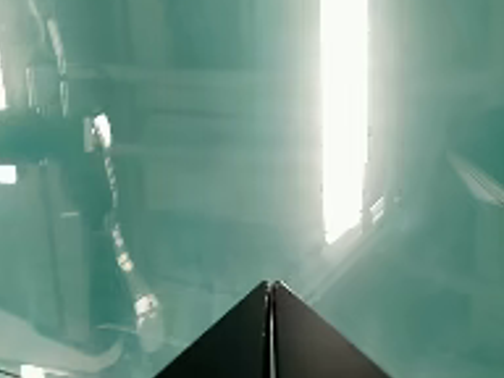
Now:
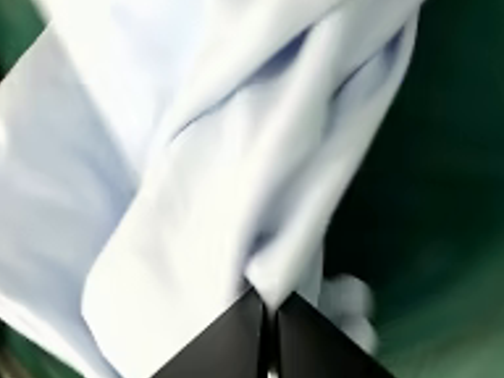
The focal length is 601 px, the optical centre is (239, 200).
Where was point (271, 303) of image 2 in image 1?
moved
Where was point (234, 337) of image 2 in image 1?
on the gripper
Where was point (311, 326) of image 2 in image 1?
on the gripper
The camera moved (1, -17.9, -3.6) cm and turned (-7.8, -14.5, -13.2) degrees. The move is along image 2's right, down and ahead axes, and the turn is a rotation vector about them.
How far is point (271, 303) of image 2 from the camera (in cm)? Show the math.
Same point in image 1: it moved, so can't triangulate
Depth ≈ 17.6 cm
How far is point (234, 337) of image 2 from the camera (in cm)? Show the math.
Same point in image 1: it moves with the camera, so can't triangulate
Depth ≈ 15.0 cm
